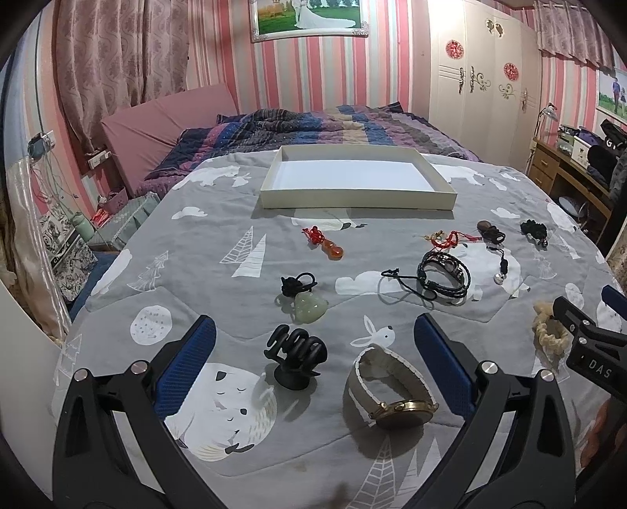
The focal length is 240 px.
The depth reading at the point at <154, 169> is 1289 mm.
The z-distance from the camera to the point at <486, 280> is 251 mm.
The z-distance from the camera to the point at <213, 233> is 344 mm.
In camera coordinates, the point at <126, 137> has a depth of 1084 mm.
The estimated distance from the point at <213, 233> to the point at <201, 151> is 1413 mm.
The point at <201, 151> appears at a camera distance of 1437 mm.
